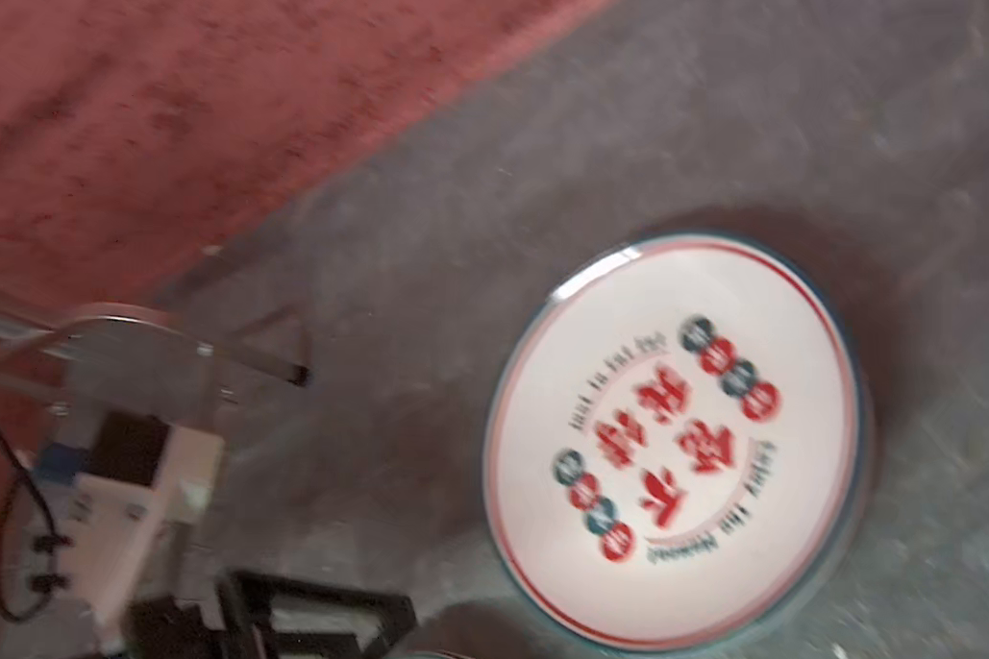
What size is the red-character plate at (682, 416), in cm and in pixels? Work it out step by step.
Actual size ≈ 19.7 cm
Edge pixels: (490, 524), (853, 360)
Size in pixels = √((853 − 490)² + (524 − 360)²) = 398 px
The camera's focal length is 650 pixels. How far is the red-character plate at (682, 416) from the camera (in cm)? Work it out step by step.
Depth = focal length × actual size ÷ size in pixels = 650 × 19.7 ÷ 398 = 32.2 cm
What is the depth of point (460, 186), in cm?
51.2
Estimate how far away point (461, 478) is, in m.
0.424
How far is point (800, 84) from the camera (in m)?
0.376
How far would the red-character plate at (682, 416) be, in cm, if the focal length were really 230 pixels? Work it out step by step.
Depth = focal length × actual size ÷ size in pixels = 230 × 19.7 ÷ 398 = 11.4 cm
